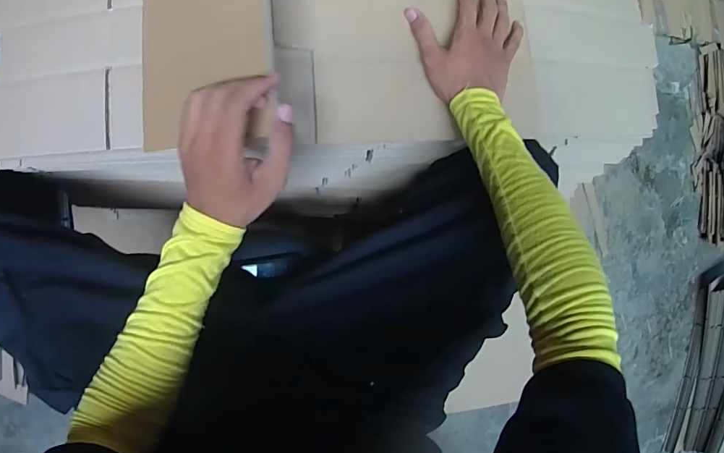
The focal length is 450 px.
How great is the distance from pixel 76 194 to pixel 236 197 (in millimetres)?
498

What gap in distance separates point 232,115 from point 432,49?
260mm

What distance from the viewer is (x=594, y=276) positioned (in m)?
0.33

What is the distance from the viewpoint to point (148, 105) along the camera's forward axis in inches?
16.77

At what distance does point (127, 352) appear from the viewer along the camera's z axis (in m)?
0.35

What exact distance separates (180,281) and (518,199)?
1.023ft

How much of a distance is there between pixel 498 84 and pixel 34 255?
574 mm

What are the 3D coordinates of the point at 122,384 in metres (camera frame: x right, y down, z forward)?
(-0.203, 0.147, 0.336)

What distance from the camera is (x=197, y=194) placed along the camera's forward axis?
14.10 inches

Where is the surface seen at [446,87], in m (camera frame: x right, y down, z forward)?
(0.097, -0.148, 0.466)

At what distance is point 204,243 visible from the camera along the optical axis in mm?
366

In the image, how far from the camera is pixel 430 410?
19.38 inches

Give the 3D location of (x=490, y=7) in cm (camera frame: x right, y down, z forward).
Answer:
(16.5, -25.0, 46.8)

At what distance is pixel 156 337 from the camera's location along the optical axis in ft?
1.16

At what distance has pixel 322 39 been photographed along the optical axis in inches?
18.10

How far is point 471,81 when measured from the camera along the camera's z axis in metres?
0.46

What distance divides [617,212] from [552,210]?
1166mm
